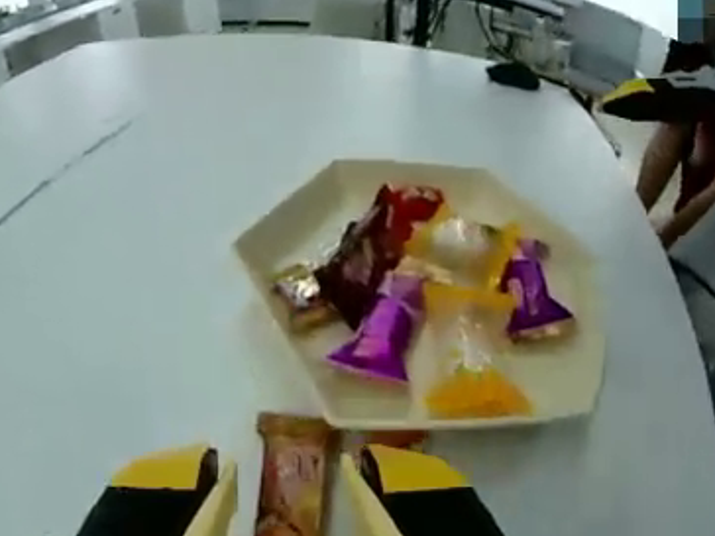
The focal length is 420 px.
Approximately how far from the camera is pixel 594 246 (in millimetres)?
295

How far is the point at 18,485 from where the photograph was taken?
0.125 m

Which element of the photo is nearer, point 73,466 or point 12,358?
point 73,466

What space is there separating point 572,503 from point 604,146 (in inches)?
17.98

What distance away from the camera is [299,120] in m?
0.412

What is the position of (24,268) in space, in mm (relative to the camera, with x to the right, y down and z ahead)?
(-237, -1, 228)

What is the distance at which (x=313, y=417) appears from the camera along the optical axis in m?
0.177

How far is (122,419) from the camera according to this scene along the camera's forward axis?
0.539ft

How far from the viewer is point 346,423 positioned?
0.469ft

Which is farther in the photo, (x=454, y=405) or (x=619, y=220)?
(x=619, y=220)

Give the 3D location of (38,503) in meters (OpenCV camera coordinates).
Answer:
(-0.138, 0.109, 0.123)

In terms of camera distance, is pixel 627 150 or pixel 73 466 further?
pixel 627 150

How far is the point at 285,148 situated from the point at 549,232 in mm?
237

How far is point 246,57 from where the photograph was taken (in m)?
0.605

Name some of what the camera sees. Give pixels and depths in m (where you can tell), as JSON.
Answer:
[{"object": "cream hexagonal tray", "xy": [299, 218], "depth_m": 0.252}, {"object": "person", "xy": [704, 158]}]

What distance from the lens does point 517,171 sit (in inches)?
14.49

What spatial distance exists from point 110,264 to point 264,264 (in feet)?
0.361

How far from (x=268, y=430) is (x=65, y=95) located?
2.139 feet
